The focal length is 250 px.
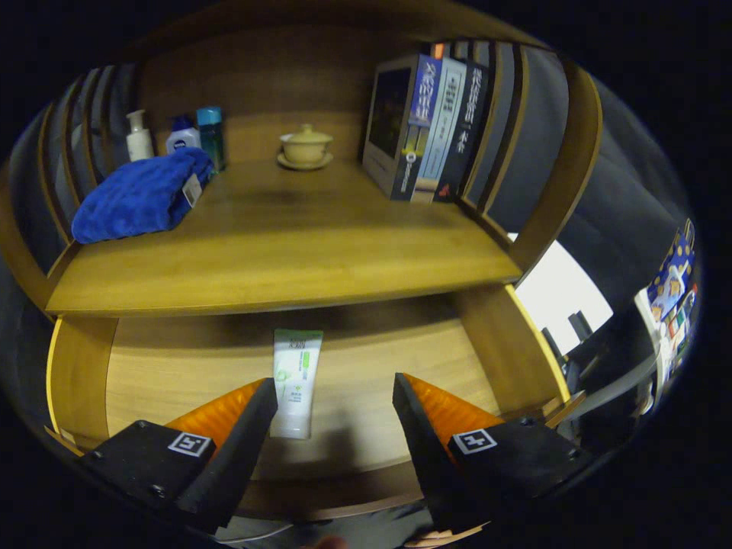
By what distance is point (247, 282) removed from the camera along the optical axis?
16.9cm

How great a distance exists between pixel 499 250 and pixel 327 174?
0.916ft

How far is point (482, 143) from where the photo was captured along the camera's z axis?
258 mm

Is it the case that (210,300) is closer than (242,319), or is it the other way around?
(210,300)

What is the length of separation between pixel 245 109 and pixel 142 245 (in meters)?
0.351

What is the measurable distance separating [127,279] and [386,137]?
358 millimetres

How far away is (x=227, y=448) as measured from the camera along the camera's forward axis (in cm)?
5.7

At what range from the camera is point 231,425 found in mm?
75

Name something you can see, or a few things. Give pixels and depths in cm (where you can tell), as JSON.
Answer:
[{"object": "pulled-out wooden drawer", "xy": [375, 358]}, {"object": "countertop", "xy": [277, 259], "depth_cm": 19.3}]

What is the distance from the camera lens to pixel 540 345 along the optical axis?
0.188 meters

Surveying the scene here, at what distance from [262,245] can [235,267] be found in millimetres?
37

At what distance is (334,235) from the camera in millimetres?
232

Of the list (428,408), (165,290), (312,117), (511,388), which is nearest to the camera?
(428,408)

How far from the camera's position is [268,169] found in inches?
14.02

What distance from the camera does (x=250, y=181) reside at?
1.021 feet

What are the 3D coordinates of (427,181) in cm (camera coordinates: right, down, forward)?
(8.4, -14.0, 29.8)

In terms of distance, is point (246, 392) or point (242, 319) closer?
point (246, 392)

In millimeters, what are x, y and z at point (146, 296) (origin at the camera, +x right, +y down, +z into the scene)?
(-171, 20, 134)
